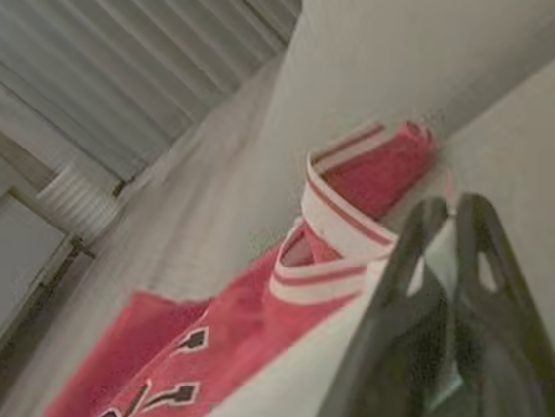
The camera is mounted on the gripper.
| nearest pick (the spot at x=92, y=318, the spot at x=32, y=118) | The spot at x=92, y=318 |
| the spot at x=87, y=160 ↔ the spot at x=92, y=318 distance | 2.01 m |
| camera range to the spot at x=169, y=249 | 2.31 m |
| measured depth of the spot at x=87, y=160 | 4.24 m |
| farther one between the spot at x=15, y=208 and the spot at x=174, y=29 | The spot at x=174, y=29 |
| Euclidean the spot at x=32, y=118–the spot at x=15, y=208 | 1.25 m |
